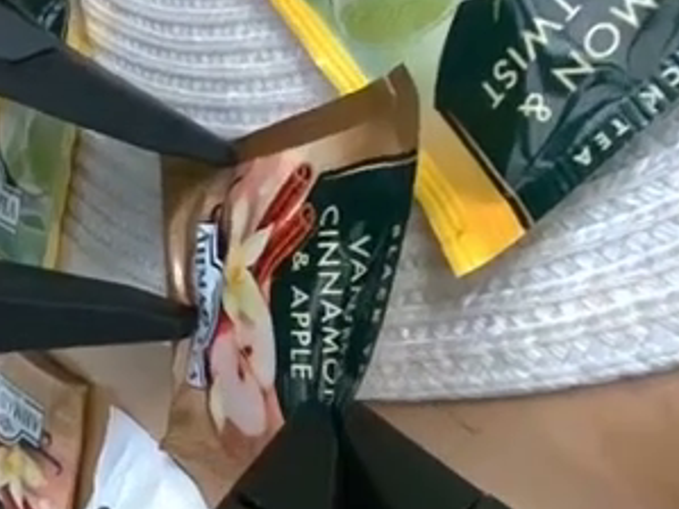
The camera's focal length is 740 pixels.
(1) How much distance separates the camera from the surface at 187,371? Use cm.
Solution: 14.5 cm.
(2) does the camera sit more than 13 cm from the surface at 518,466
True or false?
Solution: False.
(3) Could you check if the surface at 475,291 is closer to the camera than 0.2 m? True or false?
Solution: True.
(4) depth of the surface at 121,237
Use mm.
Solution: 165 mm.
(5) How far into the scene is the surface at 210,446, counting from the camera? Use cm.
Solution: 14.2 cm.
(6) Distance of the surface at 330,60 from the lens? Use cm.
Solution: 12.2 cm.
